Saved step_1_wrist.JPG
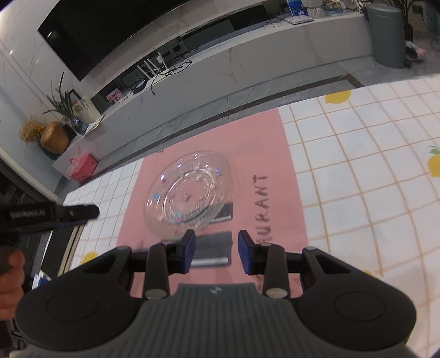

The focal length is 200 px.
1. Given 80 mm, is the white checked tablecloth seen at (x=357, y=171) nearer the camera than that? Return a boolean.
False
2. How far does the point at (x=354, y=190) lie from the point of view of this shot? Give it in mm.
184 mm.
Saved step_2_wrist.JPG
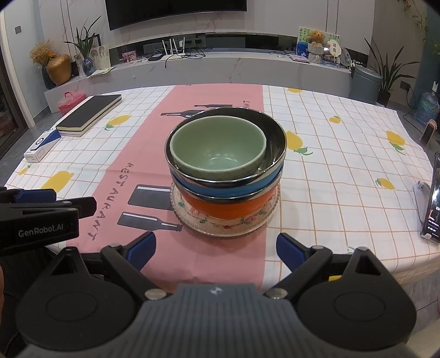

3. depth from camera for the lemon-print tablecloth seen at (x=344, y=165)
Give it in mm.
338 mm.
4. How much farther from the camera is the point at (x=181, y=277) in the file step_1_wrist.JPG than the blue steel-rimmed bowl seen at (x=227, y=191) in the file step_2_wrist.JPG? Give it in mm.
46 mm.
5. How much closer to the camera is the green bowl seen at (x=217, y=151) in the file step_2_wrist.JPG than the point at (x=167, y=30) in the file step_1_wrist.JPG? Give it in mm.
851 mm.
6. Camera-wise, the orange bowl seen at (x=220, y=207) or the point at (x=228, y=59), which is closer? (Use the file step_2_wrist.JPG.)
The orange bowl seen at (x=220, y=207).
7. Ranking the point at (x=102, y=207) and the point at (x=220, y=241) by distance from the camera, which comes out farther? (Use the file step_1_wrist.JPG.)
The point at (x=102, y=207).
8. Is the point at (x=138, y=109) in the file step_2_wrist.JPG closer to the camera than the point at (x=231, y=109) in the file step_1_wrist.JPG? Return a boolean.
True
